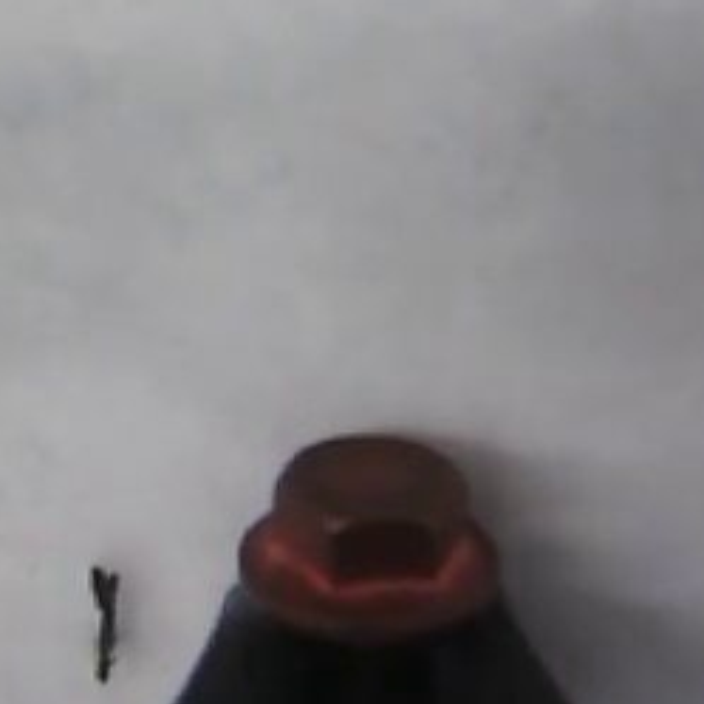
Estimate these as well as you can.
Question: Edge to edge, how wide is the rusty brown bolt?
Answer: Probably around 1.9 cm.

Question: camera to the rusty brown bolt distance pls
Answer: Around 10.2 cm.

